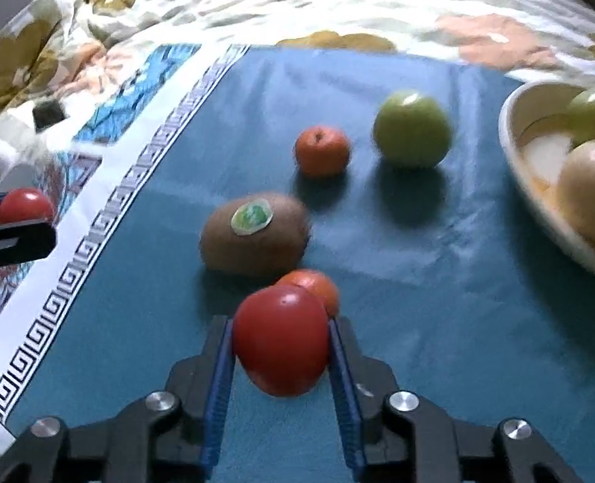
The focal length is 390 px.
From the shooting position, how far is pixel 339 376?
0.091 metres

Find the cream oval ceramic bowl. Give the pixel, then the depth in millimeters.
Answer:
(521,175), 203 millimeters

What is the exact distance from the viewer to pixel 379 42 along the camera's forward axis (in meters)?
0.679

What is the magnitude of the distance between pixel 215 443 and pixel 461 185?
0.231 m

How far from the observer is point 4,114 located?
72.7cm

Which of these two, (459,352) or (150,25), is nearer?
(459,352)

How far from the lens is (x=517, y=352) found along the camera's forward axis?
0.179 meters

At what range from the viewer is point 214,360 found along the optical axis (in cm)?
9.1

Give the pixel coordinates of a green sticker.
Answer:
(253, 217)

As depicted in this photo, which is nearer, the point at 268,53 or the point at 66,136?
the point at 268,53

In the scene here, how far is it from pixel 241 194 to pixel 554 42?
34.00 inches

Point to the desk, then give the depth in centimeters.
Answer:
(433, 337), 19.2 centimeters

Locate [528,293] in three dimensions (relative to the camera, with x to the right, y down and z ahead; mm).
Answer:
(136, 31, 195)

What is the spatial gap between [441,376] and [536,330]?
0.064 meters

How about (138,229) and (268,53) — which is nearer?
(138,229)

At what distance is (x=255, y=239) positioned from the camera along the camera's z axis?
0.202 metres

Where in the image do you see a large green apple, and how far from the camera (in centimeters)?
(413, 131), 22.6 centimeters

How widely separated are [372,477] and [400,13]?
917mm

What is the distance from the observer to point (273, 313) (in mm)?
109

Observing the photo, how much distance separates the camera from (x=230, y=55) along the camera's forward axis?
0.381 meters

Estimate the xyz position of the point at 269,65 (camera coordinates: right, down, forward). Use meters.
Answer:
(-0.027, -0.178, 0.358)
